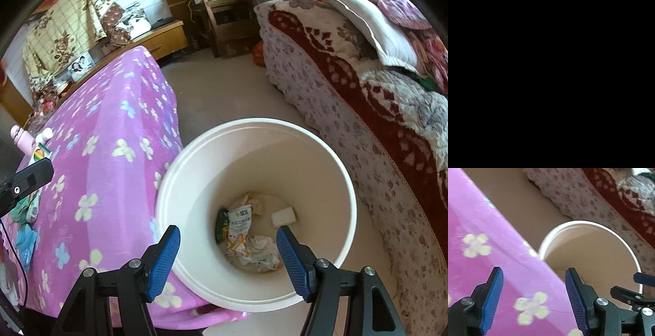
What's the distance to the point at (554, 255) from the camera position? Tell me briefly.
45.4cm or so.
Depth reading at the point at (574, 174)? Tell me briefly.
Roughly 64.4cm.
Determine the distance from the point at (522, 320) to the bucket seen at (590, 231). Tell me briefly.
They're about 30.7cm apart.
Say the depth of the point at (621, 285). Tell me briefly.
The camera is 41.1cm from the point at (621, 285).
please estimate depth for the bucket seen at (590, 231)
Tell me briefly.
Its depth is about 40.7cm.
